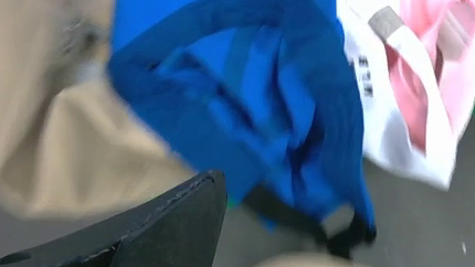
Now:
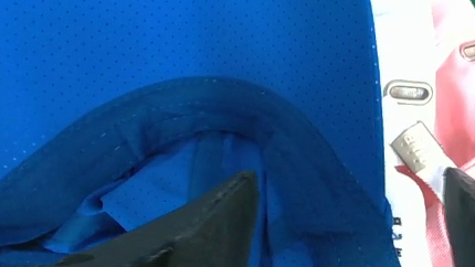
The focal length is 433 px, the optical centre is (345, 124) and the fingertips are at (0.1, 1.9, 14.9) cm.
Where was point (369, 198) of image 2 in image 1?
[326, 19]
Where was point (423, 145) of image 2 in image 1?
[391, 21]
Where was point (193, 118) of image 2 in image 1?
[244, 12]
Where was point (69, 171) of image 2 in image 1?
[169, 32]
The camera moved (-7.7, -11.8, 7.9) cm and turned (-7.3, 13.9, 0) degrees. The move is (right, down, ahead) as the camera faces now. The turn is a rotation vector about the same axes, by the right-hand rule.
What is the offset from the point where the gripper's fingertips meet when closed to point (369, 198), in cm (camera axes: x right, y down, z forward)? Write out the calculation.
Match in image 1: (326, 19)
Lens distortion: small
Without the rotation = (326, 19) rotated by (7.3, -13.9, 0) degrees = (214, -48)
Parallax in y = -48 − 198 = -246 px
Pixels from centre = -48 − 124 = -172 px
Depth = (focal length × move down − pixels from centre × move ahead) ÷ parallax = (433 × (-11.8) − (-172) × 7.9) ÷ (-246) = (-5109.4 − (-1358.8)) ÷ (-246) = -3750.6 ÷ (-246) = 15.2 cm
Right of the camera = (x − centre x) × depth ÷ focal length = (369 − 345) × 15.2 ÷ 433 = 0.8 cm
Down from the camera = (y − centre y) × depth ÷ focal length = (198 − 124) × 15.2 ÷ 433 = 2.6 cm
From the fingertips = (right, down, depth) − fingertips = (0.8, 2.6, 15.2) − (0.1, 1.9, 14.9) = (0.7, 0.7, 0.3) cm
Between the fingers? yes
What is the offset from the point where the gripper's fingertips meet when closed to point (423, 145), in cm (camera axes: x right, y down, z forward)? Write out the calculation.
Match in image 1: (391, 21)
Lens distortion: small
Without the rotation = (391, 21) rotated by (7.3, -13.9, 0) degrees = (285, -40)
Parallax in y = -40 − 145 = -185 px
Pixels from centre = -40 − 124 = -164 px
Depth = (focal length × move down − pixels from centre × move ahead) ÷ parallax = (433 × (-11.8) − (-164) × 7.9) ÷ (-185) = (-5109.4 − (-1295.6)) ÷ (-185) = -3813.8 ÷ (-185) = 20.6 cm
Right of the camera = (x − centre x) × depth ÷ focal length = (423 − 345) × 20.6 ÷ 433 = 3.7 cm
Down from the camera = (y − centre y) × depth ÷ focal length = (145 − 124) × 20.6 ÷ 433 = 1.0 cm
From the fingertips = (right, down, depth) − fingertips = (3.7, 1.0, 20.6) − (0.1, 1.9, 14.9) = (3.6, -0.9, 5.7) cm
Between the fingers? no
